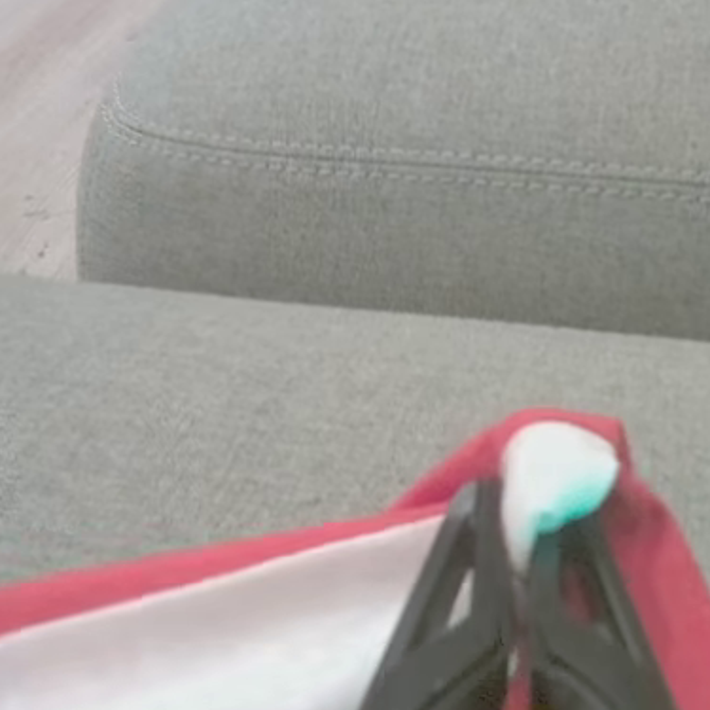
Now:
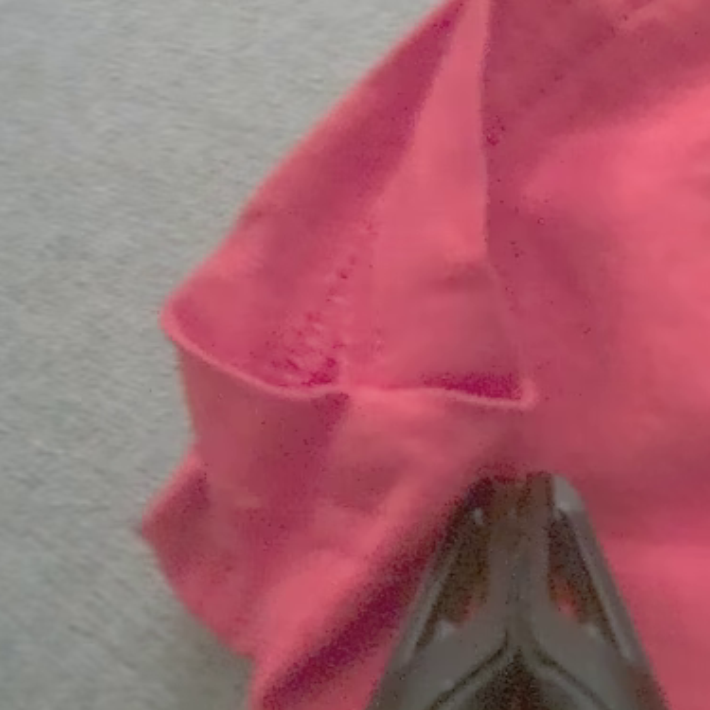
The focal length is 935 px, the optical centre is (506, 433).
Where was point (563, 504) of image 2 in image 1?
out of view
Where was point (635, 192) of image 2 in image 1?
out of view
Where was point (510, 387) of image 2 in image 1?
out of view
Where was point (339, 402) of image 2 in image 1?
out of view
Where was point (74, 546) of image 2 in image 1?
out of view
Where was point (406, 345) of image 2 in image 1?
out of view
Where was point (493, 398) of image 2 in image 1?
out of view
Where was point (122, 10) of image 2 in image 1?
out of view
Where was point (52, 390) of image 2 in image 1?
out of view
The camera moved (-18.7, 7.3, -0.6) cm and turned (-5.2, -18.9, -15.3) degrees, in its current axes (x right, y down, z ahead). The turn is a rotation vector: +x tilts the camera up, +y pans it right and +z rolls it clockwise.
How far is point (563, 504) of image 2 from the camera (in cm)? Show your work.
Match in image 1: out of view, so can't triangulate
Estimated depth ≈ 9.3 cm
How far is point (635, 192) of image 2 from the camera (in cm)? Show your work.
Match in image 1: out of view, so can't triangulate
Estimated depth ≈ 10.1 cm
